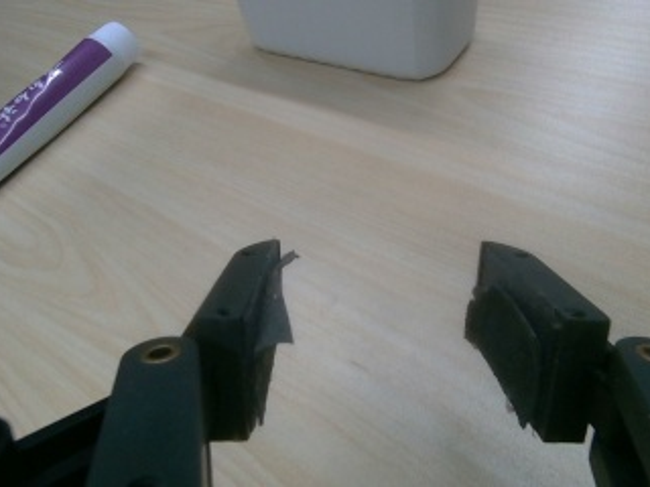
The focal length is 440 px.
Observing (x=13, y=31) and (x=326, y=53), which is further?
(x=13, y=31)

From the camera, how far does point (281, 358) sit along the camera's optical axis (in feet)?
0.527

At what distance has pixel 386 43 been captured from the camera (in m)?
0.235

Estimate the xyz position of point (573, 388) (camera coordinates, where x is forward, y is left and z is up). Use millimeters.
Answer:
(70, -40, -24)

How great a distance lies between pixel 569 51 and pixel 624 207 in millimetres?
118

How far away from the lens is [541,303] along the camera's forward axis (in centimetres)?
7.4

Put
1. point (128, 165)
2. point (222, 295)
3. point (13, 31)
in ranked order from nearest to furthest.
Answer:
point (222, 295)
point (128, 165)
point (13, 31)

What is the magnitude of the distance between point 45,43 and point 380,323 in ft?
1.245

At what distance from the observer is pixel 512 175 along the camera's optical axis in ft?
0.636

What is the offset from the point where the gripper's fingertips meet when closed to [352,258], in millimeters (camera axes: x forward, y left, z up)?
(70, 1, 0)

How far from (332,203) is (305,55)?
0.408ft

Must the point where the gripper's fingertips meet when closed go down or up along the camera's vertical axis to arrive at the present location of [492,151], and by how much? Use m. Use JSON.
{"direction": "up", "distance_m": 0.050}

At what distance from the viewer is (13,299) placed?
201 mm

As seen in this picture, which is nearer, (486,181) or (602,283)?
(602,283)

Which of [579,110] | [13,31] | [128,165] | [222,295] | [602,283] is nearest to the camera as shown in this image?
[222,295]

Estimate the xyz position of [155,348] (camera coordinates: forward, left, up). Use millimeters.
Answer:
(69, 26, -16)

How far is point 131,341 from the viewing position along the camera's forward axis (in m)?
0.176

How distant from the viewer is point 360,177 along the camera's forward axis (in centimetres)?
21.0

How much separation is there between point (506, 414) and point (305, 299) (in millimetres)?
81

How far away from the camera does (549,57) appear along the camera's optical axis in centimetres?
24.2

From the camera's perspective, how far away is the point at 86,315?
0.188 meters

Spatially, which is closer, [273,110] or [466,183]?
[466,183]

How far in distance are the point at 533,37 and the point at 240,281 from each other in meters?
0.258

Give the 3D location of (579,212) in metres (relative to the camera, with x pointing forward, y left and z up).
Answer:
(0.176, -0.104, 0.013)

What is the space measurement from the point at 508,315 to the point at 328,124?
0.178 meters

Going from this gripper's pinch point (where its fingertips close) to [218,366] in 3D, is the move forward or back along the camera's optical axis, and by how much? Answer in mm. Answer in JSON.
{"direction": "back", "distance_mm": 41}

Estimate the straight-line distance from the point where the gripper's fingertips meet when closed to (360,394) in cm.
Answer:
5.7
